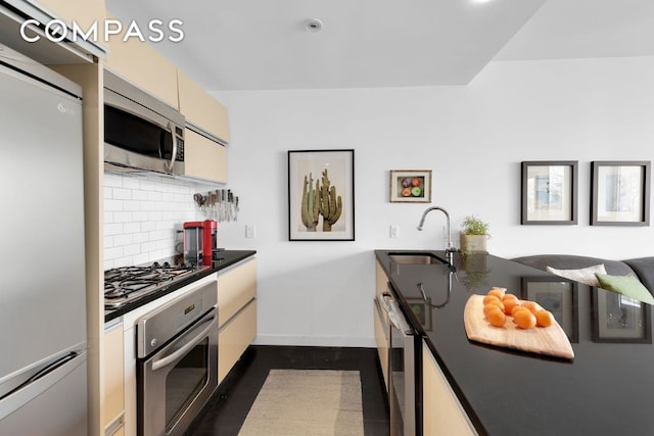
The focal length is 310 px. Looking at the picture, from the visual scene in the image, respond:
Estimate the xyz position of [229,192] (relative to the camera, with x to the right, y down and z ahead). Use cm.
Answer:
(-90, -24, 288)

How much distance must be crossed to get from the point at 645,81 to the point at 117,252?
435 cm

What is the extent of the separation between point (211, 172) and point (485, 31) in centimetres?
217

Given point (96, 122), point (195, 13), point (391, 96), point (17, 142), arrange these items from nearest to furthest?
point (17, 142), point (96, 122), point (195, 13), point (391, 96)

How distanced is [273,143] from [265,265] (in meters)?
1.15

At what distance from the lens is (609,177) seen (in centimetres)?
270

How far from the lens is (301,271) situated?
9.59ft

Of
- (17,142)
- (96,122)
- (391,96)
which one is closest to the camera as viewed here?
(17,142)

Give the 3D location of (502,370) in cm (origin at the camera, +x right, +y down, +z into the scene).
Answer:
(41, 35, 72)

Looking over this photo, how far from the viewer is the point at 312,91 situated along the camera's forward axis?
2.88 metres

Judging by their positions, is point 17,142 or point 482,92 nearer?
point 17,142

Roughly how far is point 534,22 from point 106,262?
125 inches

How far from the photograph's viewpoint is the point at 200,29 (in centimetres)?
194

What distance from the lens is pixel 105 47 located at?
3.73 ft

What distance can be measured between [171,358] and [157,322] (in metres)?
0.21

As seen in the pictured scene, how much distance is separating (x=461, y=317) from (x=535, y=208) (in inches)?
87.0

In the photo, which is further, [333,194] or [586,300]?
[333,194]

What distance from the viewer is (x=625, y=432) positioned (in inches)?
20.1

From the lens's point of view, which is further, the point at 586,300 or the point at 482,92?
the point at 482,92

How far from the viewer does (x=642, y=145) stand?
8.84 ft

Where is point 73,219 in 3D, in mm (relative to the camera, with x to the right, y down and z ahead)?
(-817, 3, 1004)

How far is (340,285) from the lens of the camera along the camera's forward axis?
2908 mm

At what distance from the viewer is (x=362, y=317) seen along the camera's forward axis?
9.50ft
